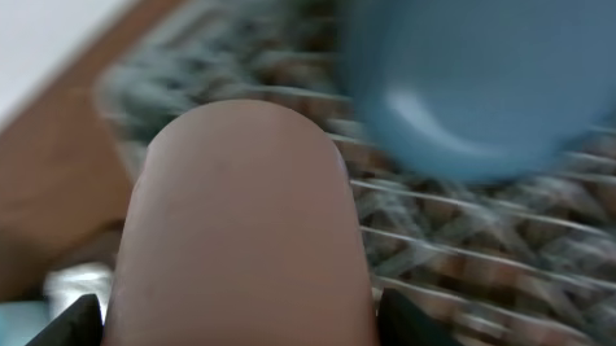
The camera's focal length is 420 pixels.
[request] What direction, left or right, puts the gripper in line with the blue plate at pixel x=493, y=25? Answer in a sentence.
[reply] To bring the tool in line with the blue plate at pixel x=493, y=25, nudge it right.
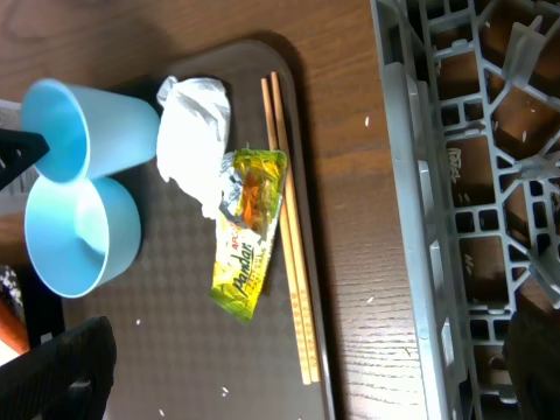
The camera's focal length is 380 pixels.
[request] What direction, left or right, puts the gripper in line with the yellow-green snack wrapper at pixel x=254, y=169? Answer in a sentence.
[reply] To bring the tool in line with the yellow-green snack wrapper at pixel x=254, y=169, nudge it left.
